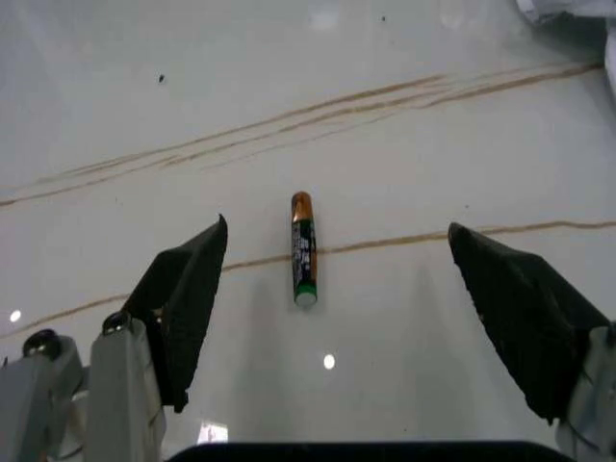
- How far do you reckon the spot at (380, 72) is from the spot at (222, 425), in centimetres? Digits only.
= 18.0
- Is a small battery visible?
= yes
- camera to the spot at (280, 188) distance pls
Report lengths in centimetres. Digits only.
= 16.8
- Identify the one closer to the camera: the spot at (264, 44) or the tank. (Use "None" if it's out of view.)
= None
